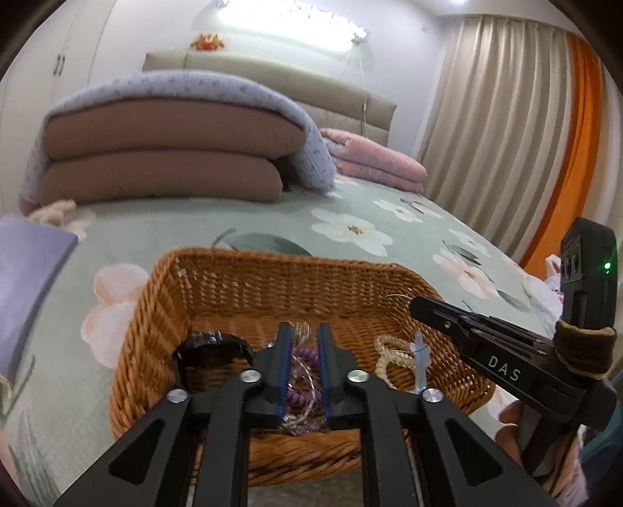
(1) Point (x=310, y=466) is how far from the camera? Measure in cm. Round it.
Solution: 9cm.
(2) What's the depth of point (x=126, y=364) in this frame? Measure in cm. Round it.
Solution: 10cm.
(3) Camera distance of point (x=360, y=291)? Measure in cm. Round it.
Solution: 27cm.
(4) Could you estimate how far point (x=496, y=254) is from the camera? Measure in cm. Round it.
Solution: 81cm.
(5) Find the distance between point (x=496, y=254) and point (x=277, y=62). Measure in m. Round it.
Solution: 1.66m.
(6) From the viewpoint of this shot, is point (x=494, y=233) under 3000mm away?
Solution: Yes.
